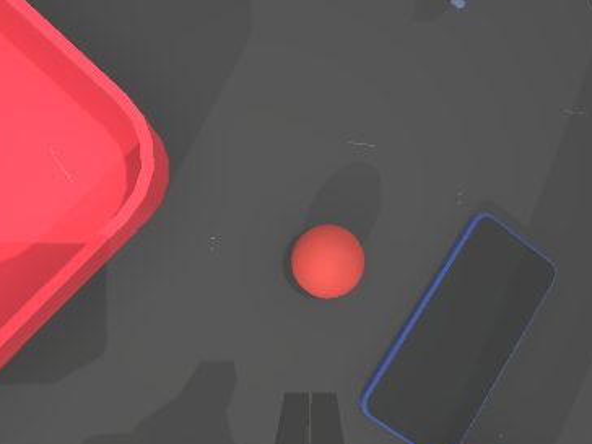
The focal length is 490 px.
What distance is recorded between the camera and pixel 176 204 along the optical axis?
0.901 ft

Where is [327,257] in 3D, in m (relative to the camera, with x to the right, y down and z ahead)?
(0.017, 0.017, 0.249)

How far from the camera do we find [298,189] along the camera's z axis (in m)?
0.28

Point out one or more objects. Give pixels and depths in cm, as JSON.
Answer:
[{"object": "phone", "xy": [459, 339], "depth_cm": 29.5}, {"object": "ball", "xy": [327, 261], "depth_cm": 24.9}]

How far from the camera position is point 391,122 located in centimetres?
29.3

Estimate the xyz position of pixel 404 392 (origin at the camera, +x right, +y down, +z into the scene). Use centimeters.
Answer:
(6.4, 9.9, 29.0)

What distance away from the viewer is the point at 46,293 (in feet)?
0.66

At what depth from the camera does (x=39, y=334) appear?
266 millimetres

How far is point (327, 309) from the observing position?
290 mm

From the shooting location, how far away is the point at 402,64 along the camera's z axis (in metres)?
0.29

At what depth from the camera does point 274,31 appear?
28.0cm
